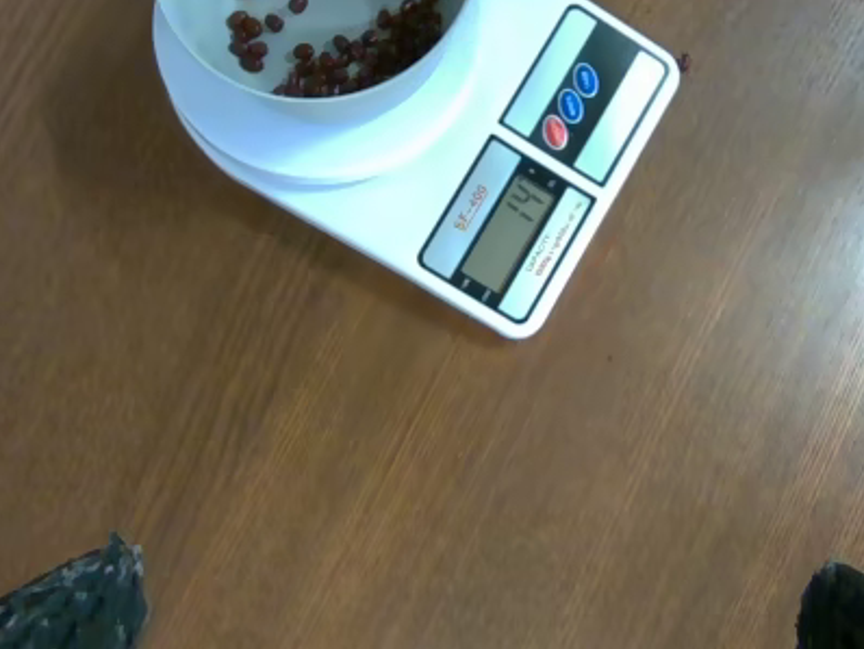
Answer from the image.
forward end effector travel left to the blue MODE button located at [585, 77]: 27.3 cm
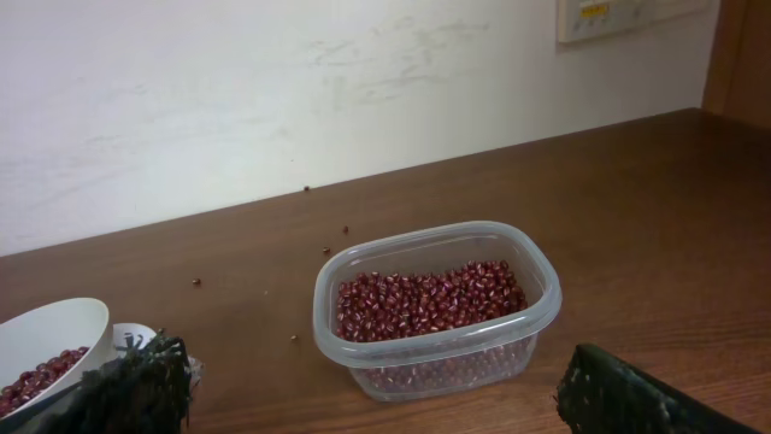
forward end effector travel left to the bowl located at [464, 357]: 11.4 cm
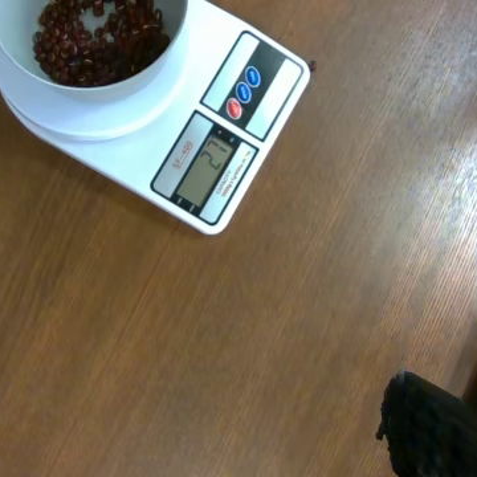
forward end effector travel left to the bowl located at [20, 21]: 24.6 cm
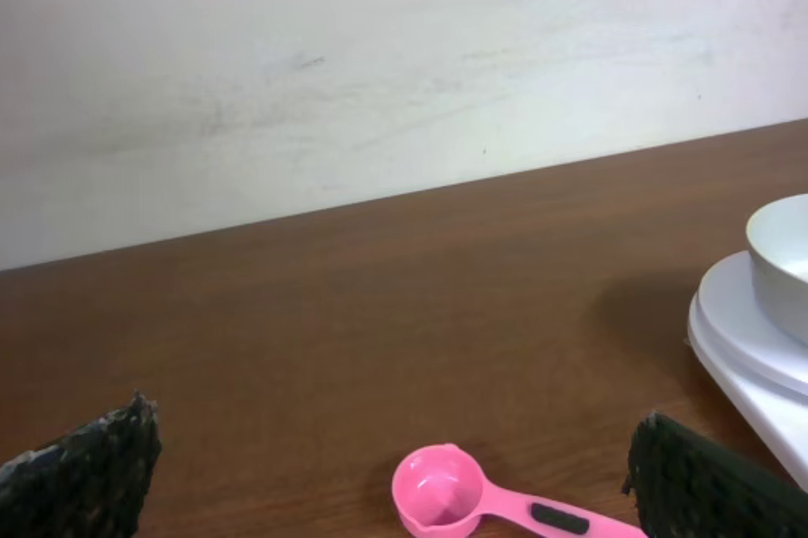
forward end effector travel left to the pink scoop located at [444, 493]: 11.4 cm
